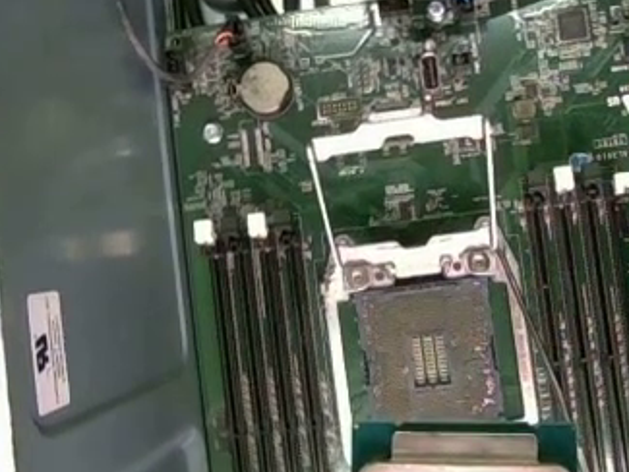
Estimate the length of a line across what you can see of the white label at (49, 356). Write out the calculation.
Actual size ≈ 3.1 cm
Edges: (44, 293), (54, 412)
Size in pixels = √((54 - 44)² + (412 - 293)²) = 119 px
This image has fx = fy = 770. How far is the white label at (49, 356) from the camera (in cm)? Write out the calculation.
Depth = focal length · actual size / size in pixels = 770 · 3.1 / 119 = 20.1 cm
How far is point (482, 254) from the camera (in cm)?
28.9
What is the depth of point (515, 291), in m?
0.285
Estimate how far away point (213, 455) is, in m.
0.300
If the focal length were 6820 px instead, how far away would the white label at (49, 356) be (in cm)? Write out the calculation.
Depth = focal length · actual size / size in pixels = 6820 · 3.1 / 119 = 177.7 cm
